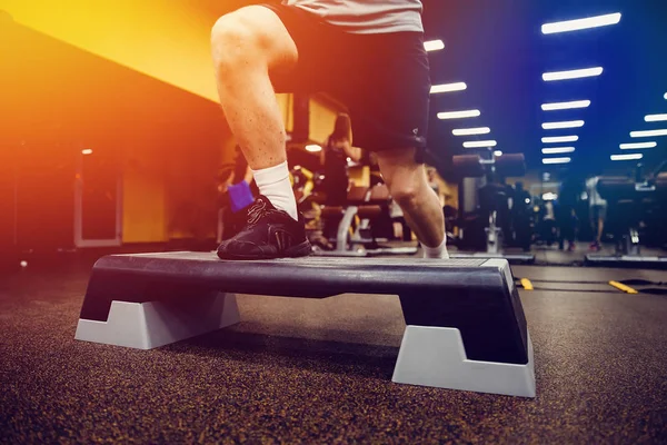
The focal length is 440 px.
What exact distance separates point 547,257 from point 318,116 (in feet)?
21.3

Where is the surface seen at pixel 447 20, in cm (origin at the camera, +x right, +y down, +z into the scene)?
(170, -301, 655)

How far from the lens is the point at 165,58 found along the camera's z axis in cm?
589

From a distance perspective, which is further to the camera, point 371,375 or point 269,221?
point 269,221

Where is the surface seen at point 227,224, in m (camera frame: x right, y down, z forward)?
(-1.29, 0.02, 5.31)

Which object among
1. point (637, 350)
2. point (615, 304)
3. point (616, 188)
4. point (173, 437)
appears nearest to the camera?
point (173, 437)

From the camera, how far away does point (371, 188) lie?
525 centimetres

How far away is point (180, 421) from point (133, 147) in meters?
8.05

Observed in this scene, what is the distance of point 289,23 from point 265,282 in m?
0.70

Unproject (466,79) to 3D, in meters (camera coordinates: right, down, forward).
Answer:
(2.78, -2.99, 9.16)

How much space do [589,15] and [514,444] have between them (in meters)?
7.57

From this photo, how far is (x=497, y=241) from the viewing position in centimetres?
473

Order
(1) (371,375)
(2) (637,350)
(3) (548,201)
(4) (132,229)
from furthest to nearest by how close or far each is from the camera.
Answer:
1. (3) (548,201)
2. (4) (132,229)
3. (2) (637,350)
4. (1) (371,375)

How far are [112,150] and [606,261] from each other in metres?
7.30

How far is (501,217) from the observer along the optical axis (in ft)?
16.5

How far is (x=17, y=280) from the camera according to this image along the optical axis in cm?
269

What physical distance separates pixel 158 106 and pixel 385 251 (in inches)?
171

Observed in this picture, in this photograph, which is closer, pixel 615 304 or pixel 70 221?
pixel 615 304

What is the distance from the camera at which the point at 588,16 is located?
21.1 feet

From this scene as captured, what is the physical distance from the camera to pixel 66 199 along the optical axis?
5074 mm

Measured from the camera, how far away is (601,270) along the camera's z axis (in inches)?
145

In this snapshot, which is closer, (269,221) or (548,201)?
(269,221)

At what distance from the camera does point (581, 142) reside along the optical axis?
15.5 meters
